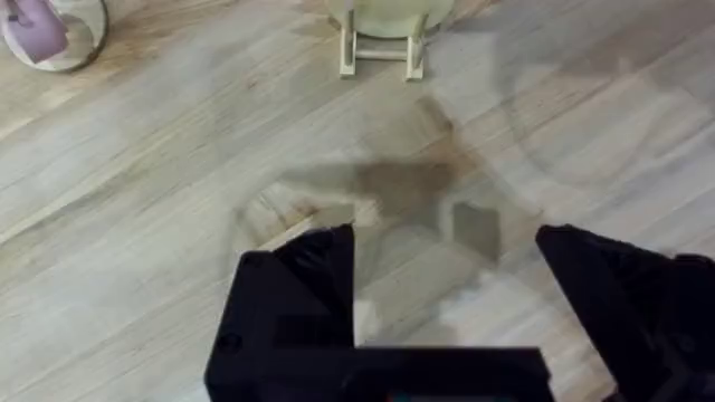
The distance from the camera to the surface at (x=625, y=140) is 42 centimeters.
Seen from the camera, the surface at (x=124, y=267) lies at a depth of 41 centimeters.
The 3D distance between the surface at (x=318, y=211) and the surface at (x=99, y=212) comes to 22 centimeters.
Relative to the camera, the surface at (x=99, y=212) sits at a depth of 41 centimeters.
